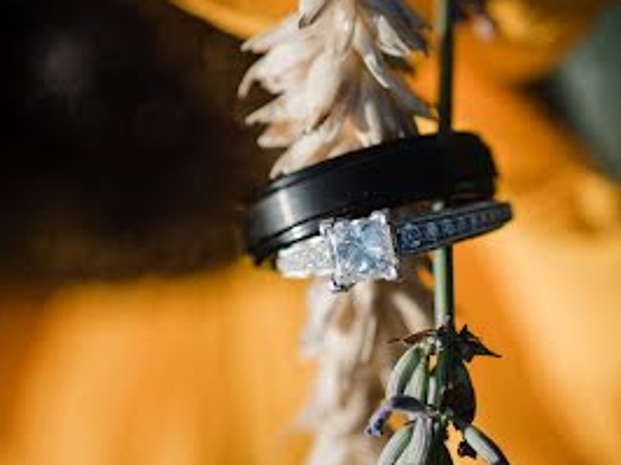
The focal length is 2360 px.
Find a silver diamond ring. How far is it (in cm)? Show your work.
Location: (386, 241)
Edge pixels: (276, 267), (510, 211)
Apparent span = √((510 - 276)² + (267 - 211)²) = 241 px
True span ≈ 1.9 cm
Distance = focal length · true span / apparent span = 2360 · 1.9 / 241 = 18.6 cm
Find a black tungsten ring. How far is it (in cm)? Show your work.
Location: (370, 185)
Edge pixels: (246, 223), (491, 153)
Apparent span = √((491 - 246)² + (223 - 153)²) = 255 px
True span ≈ 2.1 cm
Distance = focal length · true span / apparent span = 2360 · 2.1 / 255 = 19.4 cm
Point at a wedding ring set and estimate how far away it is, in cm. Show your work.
Location: (377, 209)
Edge pixels: (248, 244), (496, 174)
Apparent span = √((496 - 248)² + (244 - 174)²) = 258 px
True span ≈ 2.1 cm
Distance = focal length · true span / apparent span = 2360 · 2.1 / 258 = 19.2 cm
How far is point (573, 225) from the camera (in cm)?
25.0
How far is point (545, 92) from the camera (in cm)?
26.0
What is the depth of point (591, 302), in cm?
25.7
